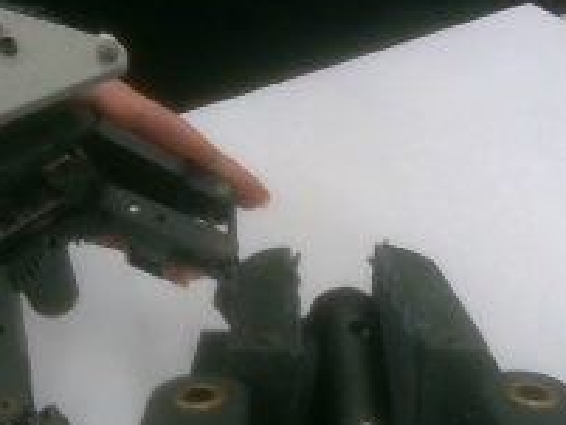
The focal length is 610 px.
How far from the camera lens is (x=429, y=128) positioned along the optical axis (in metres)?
0.457

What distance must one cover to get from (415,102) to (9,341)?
377 millimetres

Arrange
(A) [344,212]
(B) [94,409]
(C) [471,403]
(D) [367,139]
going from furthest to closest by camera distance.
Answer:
(D) [367,139] > (A) [344,212] > (B) [94,409] > (C) [471,403]

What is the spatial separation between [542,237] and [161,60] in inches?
24.51

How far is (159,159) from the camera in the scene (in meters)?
0.225

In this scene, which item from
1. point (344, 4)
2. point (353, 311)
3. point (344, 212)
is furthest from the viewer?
point (344, 4)

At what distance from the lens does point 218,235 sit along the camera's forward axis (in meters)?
0.215

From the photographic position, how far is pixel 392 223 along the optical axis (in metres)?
0.385

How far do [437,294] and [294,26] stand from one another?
0.914 m

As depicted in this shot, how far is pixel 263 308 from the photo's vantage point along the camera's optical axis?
0.284ft

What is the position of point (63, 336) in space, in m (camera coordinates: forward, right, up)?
(0.357, -0.130, -0.074)

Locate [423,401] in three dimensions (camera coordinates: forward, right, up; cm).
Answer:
(7.6, 1.8, -2.4)

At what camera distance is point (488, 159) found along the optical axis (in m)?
0.417

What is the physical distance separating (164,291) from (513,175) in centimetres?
23.5

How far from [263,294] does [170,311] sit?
279 mm

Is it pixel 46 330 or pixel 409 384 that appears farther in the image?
pixel 46 330

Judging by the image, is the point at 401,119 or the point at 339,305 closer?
the point at 339,305

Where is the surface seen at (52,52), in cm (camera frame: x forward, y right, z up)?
(17.7, -6.6, 4.5)

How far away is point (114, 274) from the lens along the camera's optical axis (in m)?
0.392

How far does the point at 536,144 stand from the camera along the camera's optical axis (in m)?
0.420

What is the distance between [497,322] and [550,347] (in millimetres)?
29

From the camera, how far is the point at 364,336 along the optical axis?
0.331 ft

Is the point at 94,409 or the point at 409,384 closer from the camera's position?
the point at 409,384
